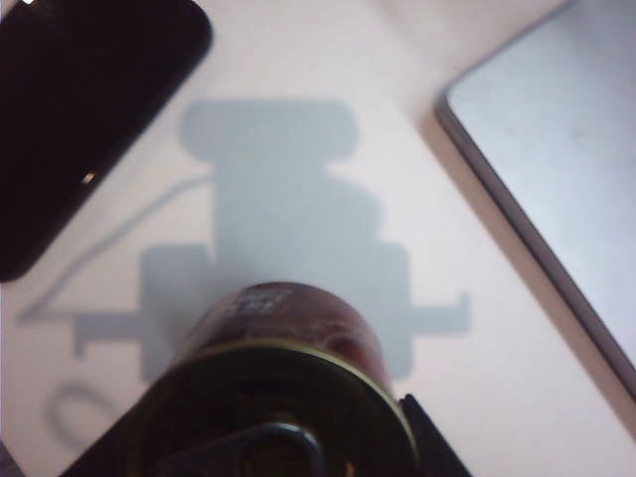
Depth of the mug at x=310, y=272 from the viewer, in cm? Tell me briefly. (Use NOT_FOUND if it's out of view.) NOT_FOUND
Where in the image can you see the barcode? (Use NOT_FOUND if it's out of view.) NOT_FOUND
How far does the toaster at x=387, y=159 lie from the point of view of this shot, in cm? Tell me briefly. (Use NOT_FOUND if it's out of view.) NOT_FOUND
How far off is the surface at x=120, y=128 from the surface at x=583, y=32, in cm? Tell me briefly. Roughly 22.7 centimetres.
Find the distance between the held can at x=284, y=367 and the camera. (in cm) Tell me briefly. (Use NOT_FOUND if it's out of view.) Approximately 7.5 centimetres.
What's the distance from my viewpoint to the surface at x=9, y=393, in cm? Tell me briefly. 21.5 centimetres or so.
